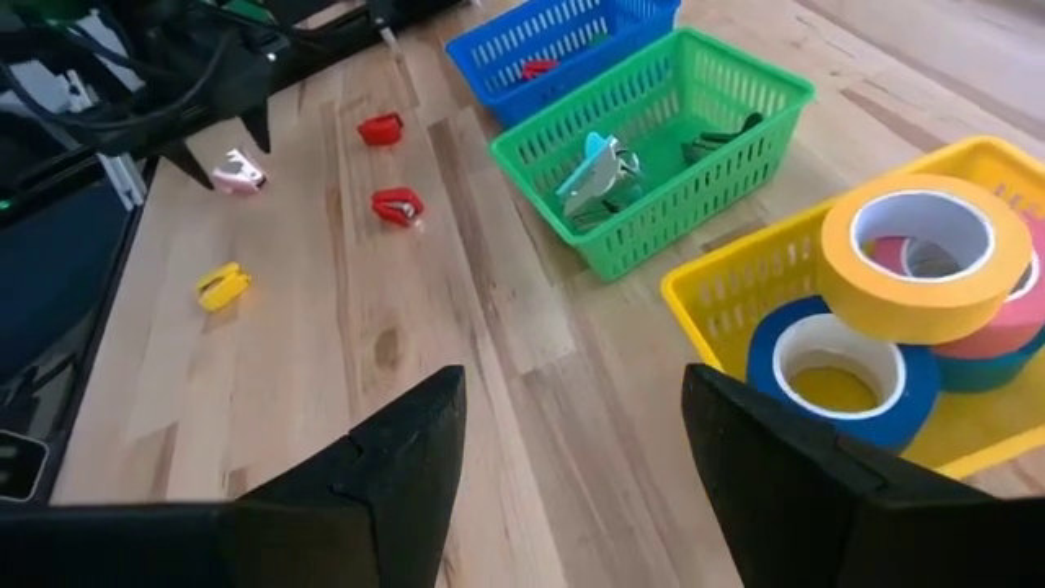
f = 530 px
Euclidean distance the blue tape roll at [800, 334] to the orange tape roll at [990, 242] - 2.6 inches
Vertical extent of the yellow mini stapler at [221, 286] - 0.7 inches
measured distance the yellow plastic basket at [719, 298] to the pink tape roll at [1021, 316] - 4.1 inches
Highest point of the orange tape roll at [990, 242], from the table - 3.1 inches
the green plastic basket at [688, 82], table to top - 2.2 inches
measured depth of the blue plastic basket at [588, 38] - 17.9 inches
